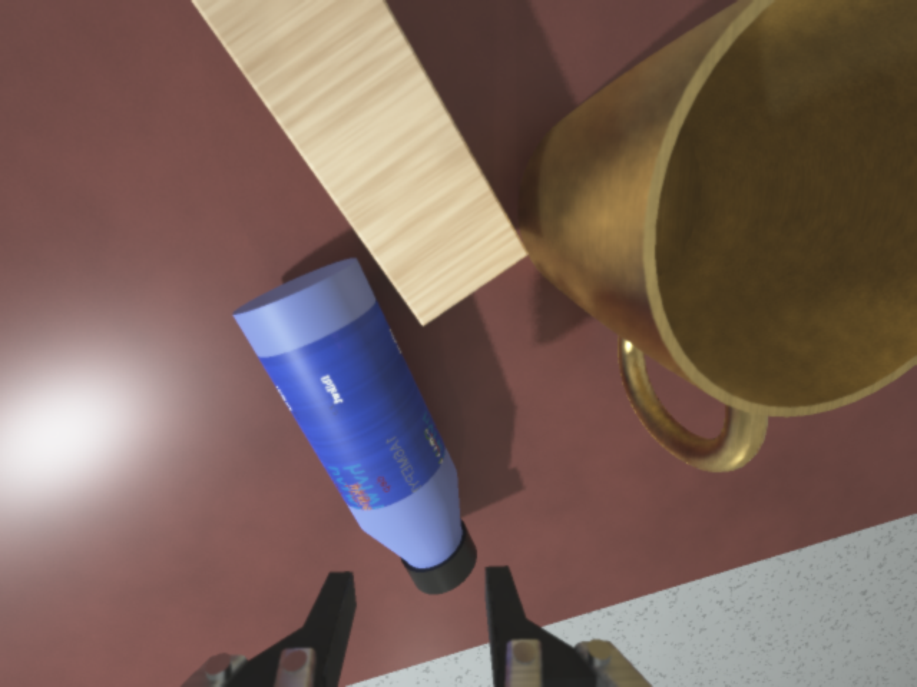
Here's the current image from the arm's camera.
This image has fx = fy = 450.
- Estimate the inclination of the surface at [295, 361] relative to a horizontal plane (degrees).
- 18°
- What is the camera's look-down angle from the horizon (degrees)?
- 69°
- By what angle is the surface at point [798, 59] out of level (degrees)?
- 86°
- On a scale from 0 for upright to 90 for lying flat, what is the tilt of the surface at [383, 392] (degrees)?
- 55°
